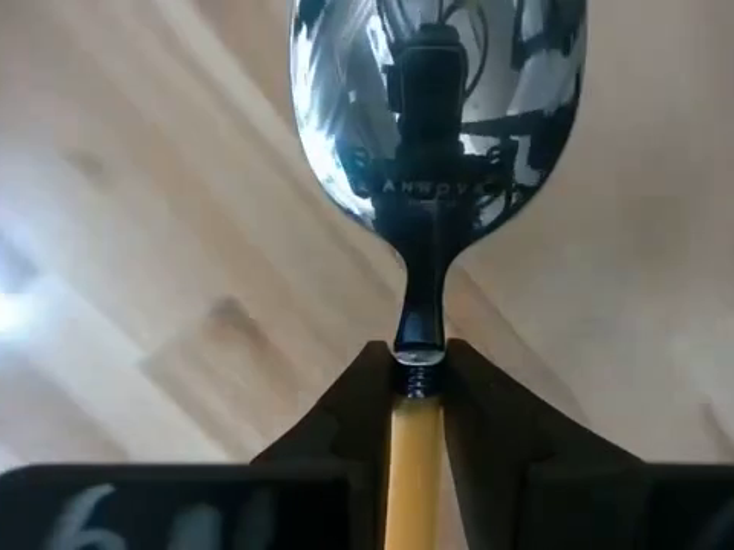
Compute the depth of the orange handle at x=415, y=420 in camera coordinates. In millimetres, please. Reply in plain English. The distance from the camera to the orange handle at x=415, y=420 is 93 millimetres.
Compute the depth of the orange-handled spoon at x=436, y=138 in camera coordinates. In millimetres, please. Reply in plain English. The distance from the camera to the orange-handled spoon at x=436, y=138 is 83 millimetres.
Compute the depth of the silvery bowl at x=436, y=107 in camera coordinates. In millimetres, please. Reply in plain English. The distance from the camera to the silvery bowl at x=436, y=107 is 81 millimetres.
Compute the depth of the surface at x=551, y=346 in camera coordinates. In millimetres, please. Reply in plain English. The distance from the camera to the surface at x=551, y=346 is 128 millimetres.
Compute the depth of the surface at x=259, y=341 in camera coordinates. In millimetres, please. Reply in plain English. The distance from the camera to the surface at x=259, y=341 is 145 millimetres.
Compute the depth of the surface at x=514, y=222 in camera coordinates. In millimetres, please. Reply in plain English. The distance from the camera to the surface at x=514, y=222 is 119 millimetres.
